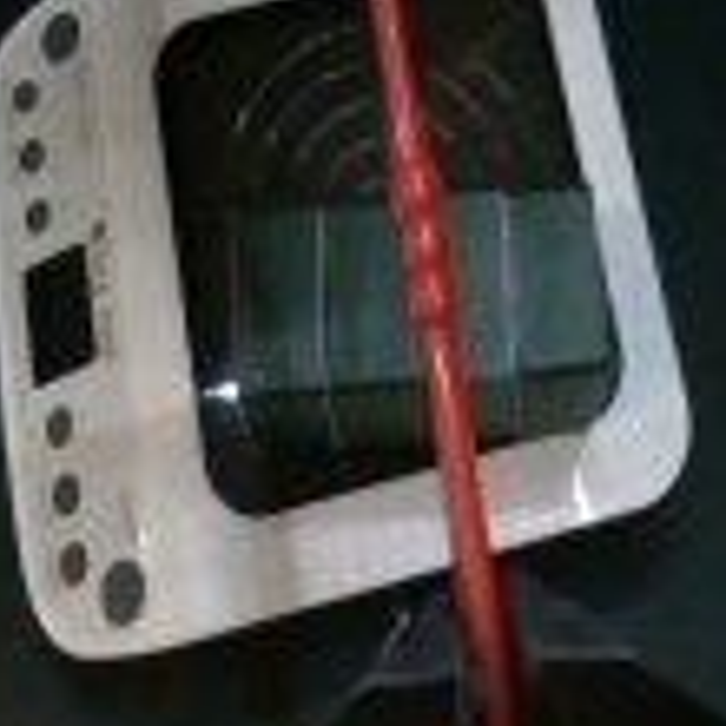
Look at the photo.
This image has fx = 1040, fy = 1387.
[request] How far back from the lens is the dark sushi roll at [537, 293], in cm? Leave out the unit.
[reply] 25.9
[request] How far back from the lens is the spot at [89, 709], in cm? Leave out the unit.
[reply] 29.9
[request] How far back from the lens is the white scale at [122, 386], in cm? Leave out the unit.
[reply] 29.6
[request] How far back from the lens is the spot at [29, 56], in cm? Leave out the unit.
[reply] 33.6
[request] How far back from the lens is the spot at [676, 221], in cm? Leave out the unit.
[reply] 33.1
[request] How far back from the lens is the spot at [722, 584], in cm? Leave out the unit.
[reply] 29.3
